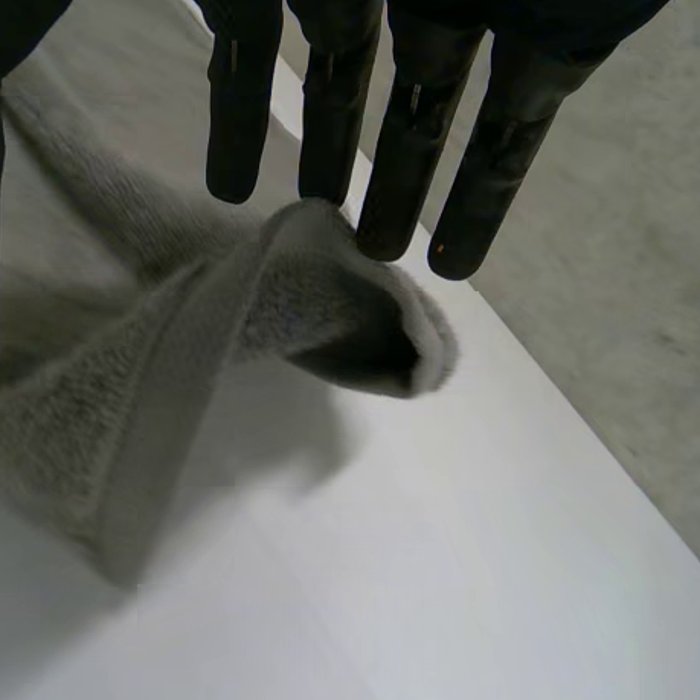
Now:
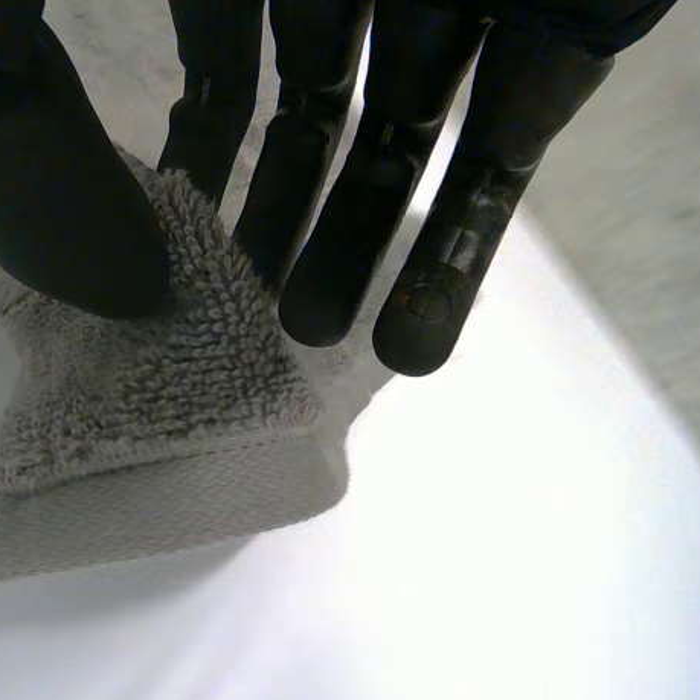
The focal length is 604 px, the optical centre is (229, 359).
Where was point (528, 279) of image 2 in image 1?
[527, 396]
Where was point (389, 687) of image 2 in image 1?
out of view
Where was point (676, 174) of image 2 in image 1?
[649, 305]
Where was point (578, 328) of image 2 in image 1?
[575, 443]
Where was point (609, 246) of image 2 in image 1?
[595, 367]
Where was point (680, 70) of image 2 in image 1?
[643, 219]
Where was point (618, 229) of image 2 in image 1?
[602, 352]
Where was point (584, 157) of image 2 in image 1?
[567, 288]
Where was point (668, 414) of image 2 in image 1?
[666, 527]
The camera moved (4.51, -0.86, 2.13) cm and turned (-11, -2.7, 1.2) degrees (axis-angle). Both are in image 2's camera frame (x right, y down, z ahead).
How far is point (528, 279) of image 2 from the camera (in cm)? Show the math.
Match in image 1: (527, 396)
Lens distortion: small
Corrected for the turn = (527, 396) rotated by (11, 2.7, -1.2) degrees = (565, 272)
Shift in x = 565 - 528 = 37 px
Pixels from centre = 565 - 229 = 336 px
Depth = (focal length * move right - pixels from centre * move ahead) / shift = (604 * 4.51 - 336 * 2.13) / 37 = (2724.04 - 715.68) / 37 = 2008.36 / 37 = 54.3 cm
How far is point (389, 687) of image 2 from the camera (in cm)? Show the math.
Match in image 1: out of view, so can't triangulate
Estimated depth ≈ 21.3 cm
